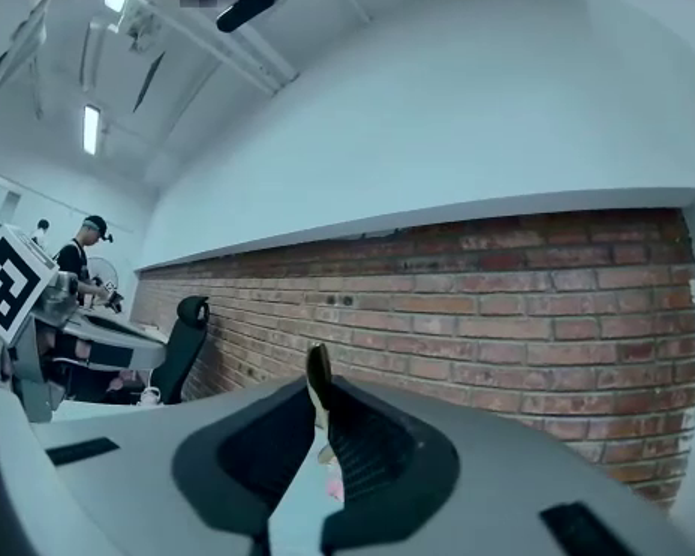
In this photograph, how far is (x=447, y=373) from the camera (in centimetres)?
54.4

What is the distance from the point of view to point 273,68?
47.76 inches

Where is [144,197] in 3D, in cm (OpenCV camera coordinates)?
(-350.2, -137.8, 289.8)

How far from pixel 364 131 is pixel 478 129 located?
0.40 metres

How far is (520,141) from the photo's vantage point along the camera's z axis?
0.44 meters

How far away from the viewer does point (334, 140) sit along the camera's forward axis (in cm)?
81.6

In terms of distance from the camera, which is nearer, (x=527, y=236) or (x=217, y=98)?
(x=527, y=236)

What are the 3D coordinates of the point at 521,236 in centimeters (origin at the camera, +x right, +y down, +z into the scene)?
(46.6, -10.5, 52.1)

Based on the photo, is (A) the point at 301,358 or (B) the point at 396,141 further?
(A) the point at 301,358

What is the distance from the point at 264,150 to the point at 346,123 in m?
0.60

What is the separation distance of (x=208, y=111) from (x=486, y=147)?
2.67 metres

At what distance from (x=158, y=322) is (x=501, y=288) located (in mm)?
2658

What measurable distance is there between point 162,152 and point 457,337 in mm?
3964

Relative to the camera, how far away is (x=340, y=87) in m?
0.92

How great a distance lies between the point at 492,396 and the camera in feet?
1.55

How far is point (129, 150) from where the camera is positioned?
7.364 feet

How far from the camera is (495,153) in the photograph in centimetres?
47.2

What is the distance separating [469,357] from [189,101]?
3068mm

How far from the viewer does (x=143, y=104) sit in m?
1.58

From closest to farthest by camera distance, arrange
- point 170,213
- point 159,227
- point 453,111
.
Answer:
point 453,111, point 170,213, point 159,227

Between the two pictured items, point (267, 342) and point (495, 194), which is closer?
point (495, 194)

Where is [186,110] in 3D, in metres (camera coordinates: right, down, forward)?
(-1.758, -1.857, 1.763)

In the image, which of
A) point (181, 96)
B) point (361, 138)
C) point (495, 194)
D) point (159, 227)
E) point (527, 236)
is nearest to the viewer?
point (495, 194)
